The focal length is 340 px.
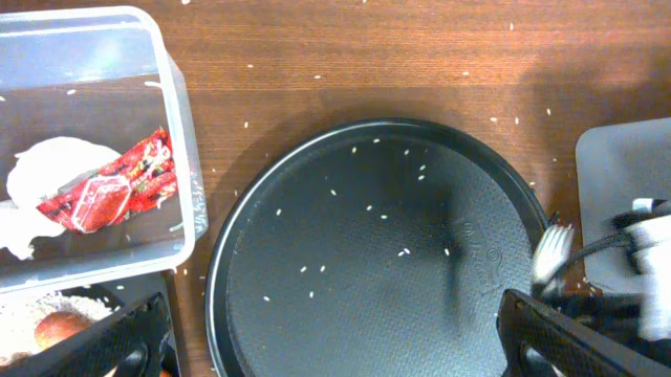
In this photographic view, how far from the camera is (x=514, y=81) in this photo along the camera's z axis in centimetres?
37.7

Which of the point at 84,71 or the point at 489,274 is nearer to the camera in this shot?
the point at 84,71

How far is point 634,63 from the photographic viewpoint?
395mm

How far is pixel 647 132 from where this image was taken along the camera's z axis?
1.030ft

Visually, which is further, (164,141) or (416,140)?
(416,140)

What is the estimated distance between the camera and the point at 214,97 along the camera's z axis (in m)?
0.338

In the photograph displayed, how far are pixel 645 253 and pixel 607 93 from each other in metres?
0.258

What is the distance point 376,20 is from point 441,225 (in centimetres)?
22.9

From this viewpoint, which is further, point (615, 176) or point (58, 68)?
point (615, 176)

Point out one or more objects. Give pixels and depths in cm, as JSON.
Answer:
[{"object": "red wrapper", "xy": [110, 189], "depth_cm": 31.1}]

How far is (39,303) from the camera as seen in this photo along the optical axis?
308 mm

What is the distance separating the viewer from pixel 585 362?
64mm

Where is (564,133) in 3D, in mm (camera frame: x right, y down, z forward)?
(260, -63, 383)

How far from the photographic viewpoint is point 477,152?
35.8 cm

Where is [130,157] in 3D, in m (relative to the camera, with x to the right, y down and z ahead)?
(-0.191, -0.029, 0.315)

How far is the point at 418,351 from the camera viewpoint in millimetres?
359

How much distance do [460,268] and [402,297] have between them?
7.1 cm

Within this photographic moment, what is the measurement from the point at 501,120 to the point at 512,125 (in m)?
0.013
